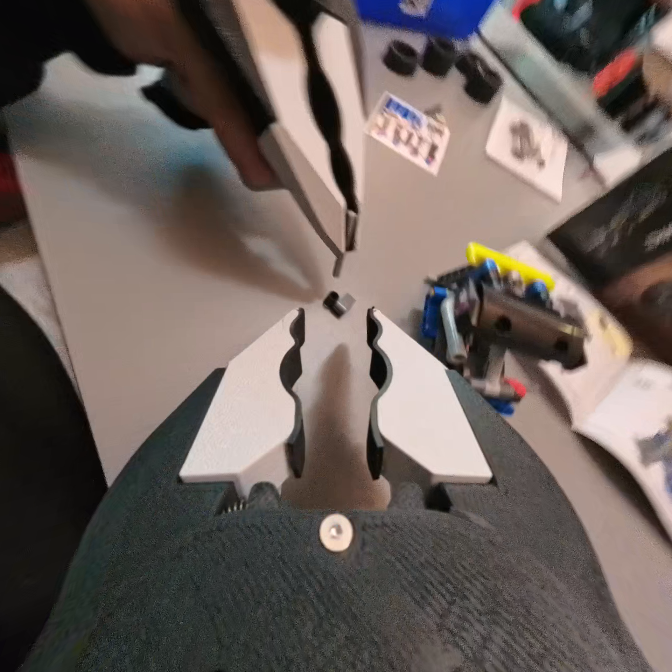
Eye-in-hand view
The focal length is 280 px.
Input: If you measured from the camera, would the thin grey pin at (338, 263) or the spot at (431, 86) be closer?
Output: thin grey pin at (338, 263)
Input: How far is the spot at (16, 443) from where the picture was taken? Give it in m. Digits only.
Output: 0.118
Input: does the grey table at (145, 291) exceed 0.08 m in distance from the camera
True or false?
Output: True.
Input: what is distance of the spot at (363, 389) to the camera
Give it in m. Digits only.
Output: 0.168
Input: The spot at (564, 162) is how far from the camera? Give it in m. Digits only.
Output: 0.354
Input: Depth of the spot at (48, 5) from the viewer? Give it in m. Digits only.
Output: 0.122
